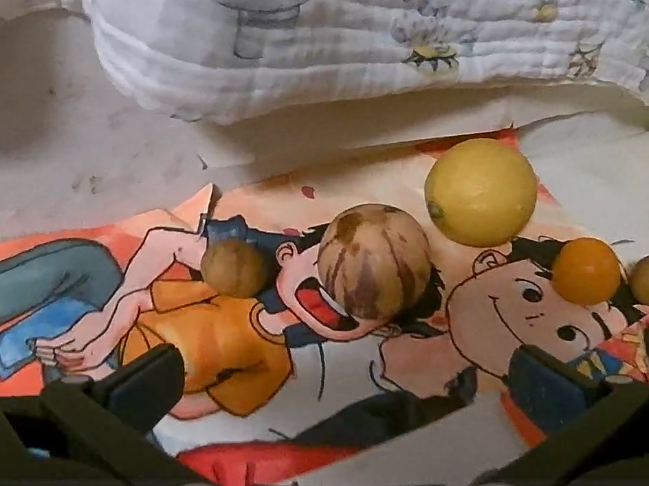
Query: For a person standing opposite the camera and facing it, which side of the yellow lemon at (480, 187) is the brown striped round fruit at (374, 265) on from their point of view, right or left?
Result: right
Query: A bar sliding in from the right side of the image would reach which one last, the brown striped round fruit at (374, 265) or the small tan fruit at (236, 268)?
Result: the small tan fruit
Query: Suppose the small tan fruit at (236, 268) and the yellow lemon traded containers that were each made to measure. Which would end up with spare room, the small tan fruit at (236, 268) or the yellow lemon?
Result: the small tan fruit
Query: Which would be more likely to stick out past the edges of a small coaster if placed on it, the yellow lemon or the small tan fruit at (236, 268)?
Result: the yellow lemon
Query: Which side of the small tan fruit at (236, 268), left or right as the camera sees it, would you poke so that it slides farther from the yellow lemon?
Result: right
